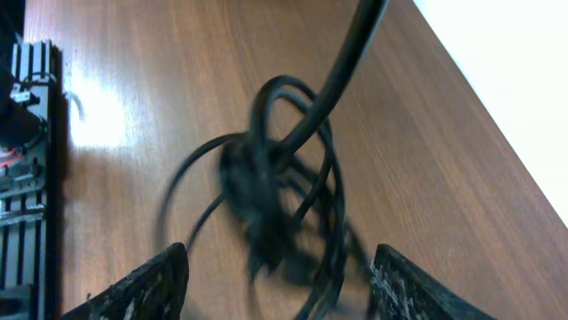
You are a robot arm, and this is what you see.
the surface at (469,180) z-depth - 47.4 cm
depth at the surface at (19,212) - 39.5 cm
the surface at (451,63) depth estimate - 57.6 cm
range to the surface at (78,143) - 46.9 cm
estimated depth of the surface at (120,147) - 47.0 cm
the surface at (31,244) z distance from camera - 38.4 cm
